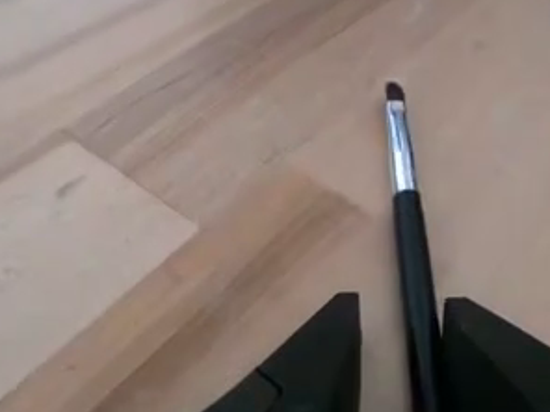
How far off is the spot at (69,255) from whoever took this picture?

9.9 cm

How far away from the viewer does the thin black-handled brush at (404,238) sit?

9.5 cm

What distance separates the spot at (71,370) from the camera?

8.8 cm

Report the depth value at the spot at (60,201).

10.6 cm

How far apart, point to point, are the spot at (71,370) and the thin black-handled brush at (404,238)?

5.3 cm

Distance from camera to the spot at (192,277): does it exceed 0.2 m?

no

